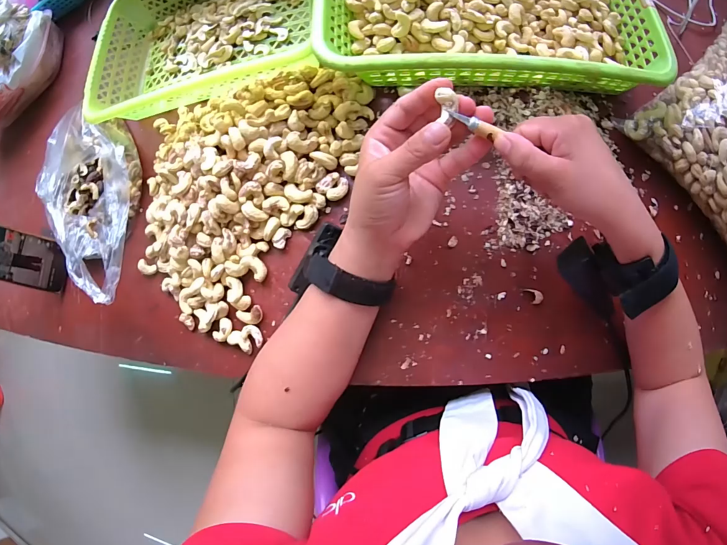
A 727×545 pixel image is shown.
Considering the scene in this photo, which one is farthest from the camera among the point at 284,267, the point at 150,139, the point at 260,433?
the point at 150,139

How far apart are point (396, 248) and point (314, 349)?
0.10m

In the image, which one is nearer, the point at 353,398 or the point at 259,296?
the point at 259,296

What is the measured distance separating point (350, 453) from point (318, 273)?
0.26m

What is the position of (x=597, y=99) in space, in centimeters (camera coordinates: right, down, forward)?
(25.8, -17.5, 32.3)

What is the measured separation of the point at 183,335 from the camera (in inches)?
15.14

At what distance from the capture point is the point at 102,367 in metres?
0.98

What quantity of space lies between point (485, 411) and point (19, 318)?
0.69 m

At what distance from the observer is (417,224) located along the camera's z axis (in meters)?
0.28

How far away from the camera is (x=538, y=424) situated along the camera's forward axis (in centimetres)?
23.9

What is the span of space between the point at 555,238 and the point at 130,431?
46.95 inches

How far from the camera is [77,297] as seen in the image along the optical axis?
0.42 m

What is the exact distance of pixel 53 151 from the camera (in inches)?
12.84

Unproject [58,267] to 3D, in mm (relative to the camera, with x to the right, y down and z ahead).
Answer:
(-425, 1, 414)

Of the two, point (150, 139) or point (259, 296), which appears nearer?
point (259, 296)

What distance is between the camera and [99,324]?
1.359 ft

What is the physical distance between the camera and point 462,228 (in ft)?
1.13

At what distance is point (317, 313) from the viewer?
0.29 meters

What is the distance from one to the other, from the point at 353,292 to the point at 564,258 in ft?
0.56

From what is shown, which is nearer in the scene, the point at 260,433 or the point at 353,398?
the point at 260,433

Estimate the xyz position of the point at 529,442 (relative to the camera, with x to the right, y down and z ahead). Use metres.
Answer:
(0.113, 0.113, 0.220)

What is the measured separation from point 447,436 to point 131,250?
40.4 cm

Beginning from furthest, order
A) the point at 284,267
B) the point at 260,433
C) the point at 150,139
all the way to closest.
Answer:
the point at 150,139 → the point at 284,267 → the point at 260,433
